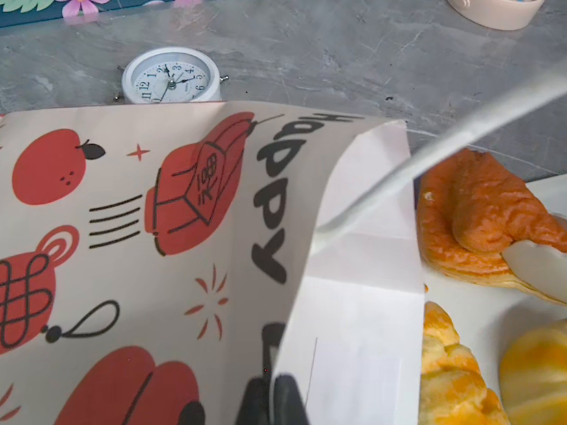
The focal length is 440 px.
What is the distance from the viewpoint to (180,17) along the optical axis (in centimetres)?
46.7

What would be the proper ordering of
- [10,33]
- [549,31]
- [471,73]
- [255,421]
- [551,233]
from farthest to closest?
[549,31] → [471,73] → [10,33] → [551,233] → [255,421]

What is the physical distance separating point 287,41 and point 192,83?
16.0 cm

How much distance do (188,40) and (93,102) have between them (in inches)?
4.82

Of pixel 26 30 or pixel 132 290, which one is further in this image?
pixel 26 30

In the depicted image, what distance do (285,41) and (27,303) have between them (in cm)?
39.1

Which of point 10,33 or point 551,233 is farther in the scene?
point 10,33

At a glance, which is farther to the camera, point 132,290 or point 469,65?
point 469,65

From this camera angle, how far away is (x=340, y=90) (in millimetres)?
445

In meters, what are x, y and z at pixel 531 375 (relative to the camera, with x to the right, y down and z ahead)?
(0.156, 0.093, 0.291)

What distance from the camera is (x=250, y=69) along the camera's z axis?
440mm

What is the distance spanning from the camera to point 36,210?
18.3cm

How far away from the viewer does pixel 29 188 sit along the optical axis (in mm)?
192

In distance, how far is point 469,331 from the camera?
330 mm

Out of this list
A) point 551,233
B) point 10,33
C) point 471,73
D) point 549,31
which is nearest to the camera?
point 551,233

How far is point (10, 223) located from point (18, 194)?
0.015 m

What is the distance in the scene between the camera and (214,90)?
0.348 meters

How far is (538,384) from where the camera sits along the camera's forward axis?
285mm

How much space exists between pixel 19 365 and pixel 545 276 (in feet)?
0.953

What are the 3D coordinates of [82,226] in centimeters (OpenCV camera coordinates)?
(-7.9, 0.4, 17.0)

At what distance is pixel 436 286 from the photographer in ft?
1.129

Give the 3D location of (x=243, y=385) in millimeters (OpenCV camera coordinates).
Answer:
(-9, 35, 100)

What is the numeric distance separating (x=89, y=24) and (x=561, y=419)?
504mm
